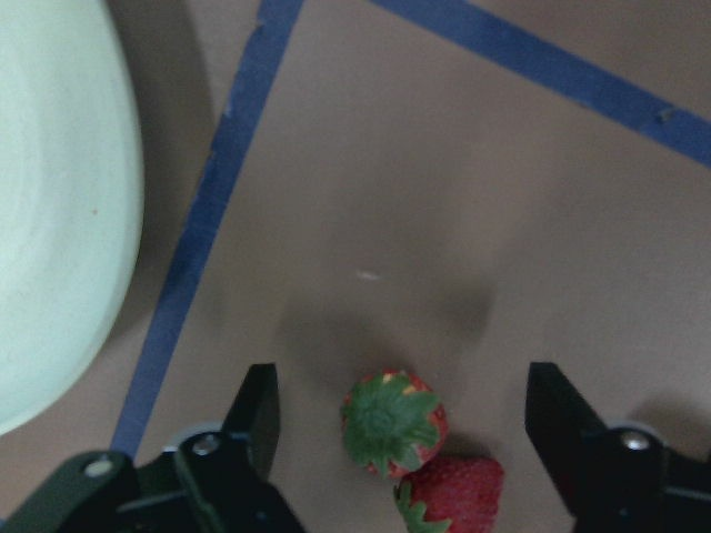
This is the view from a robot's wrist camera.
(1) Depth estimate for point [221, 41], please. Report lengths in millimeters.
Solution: I'd say 132 millimeters.
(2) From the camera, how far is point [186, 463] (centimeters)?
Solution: About 9.9 centimeters from the camera.
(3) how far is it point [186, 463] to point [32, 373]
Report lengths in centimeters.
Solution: Roughly 8.1 centimeters.
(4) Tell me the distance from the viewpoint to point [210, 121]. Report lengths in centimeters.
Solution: That's 14.0 centimeters.
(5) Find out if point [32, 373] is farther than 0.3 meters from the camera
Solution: No.
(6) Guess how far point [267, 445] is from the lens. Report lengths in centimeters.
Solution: Its depth is about 13.9 centimeters.
